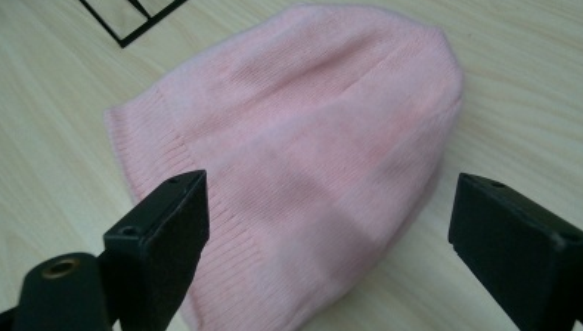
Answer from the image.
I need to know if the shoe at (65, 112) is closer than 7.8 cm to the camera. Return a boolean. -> not visible
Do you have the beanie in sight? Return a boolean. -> true
